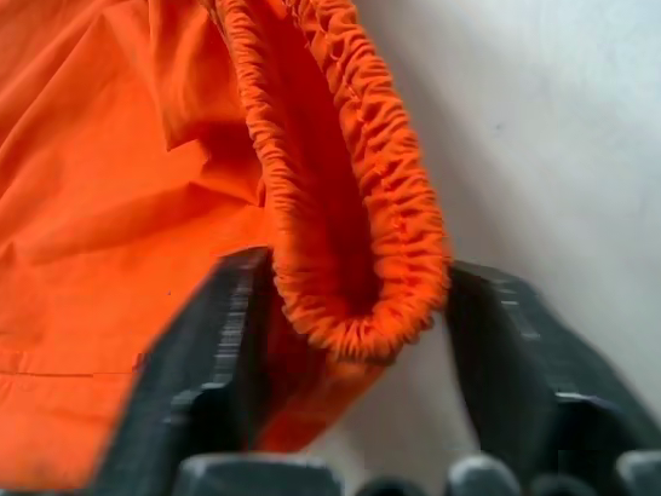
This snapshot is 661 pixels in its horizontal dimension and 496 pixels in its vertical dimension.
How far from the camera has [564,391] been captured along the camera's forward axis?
6.3 cm

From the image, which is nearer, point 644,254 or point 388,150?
point 388,150

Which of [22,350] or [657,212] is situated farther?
[22,350]

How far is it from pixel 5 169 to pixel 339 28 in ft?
0.551

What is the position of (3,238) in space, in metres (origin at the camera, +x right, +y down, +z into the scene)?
(-0.126, -0.003, 0.180)

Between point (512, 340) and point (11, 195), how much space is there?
193 mm

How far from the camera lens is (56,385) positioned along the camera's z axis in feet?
0.468

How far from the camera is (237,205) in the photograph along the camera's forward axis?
0.454ft

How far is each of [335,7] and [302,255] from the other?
1.94 inches

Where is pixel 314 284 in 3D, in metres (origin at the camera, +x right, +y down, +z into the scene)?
(-0.003, 0.006, 0.079)

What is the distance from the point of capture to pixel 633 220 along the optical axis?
0.377 ft

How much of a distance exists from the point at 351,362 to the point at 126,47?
16.0 centimetres

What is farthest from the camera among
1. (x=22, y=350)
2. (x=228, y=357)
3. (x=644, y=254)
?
(x=22, y=350)

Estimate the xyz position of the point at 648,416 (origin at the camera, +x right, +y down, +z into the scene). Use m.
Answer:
(0.041, 0.022, 0.062)

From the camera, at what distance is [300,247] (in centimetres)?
8.0

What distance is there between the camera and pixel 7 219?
0.181 metres

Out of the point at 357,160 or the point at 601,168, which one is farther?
the point at 601,168

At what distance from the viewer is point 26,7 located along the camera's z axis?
0.204m

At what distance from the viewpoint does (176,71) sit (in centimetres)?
13.5

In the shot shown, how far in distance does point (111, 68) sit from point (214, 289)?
149 mm

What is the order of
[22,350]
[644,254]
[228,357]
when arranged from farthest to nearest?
[22,350], [644,254], [228,357]

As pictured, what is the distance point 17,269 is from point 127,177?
58 millimetres

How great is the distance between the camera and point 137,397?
0.198 ft
